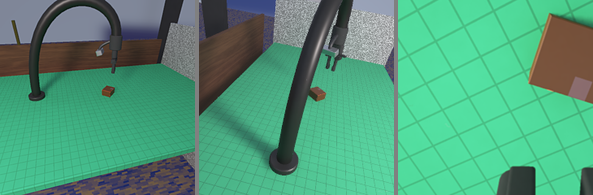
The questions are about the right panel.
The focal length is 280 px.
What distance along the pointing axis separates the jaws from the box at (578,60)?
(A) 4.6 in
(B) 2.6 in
A
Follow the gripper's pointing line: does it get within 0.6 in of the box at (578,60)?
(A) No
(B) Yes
A
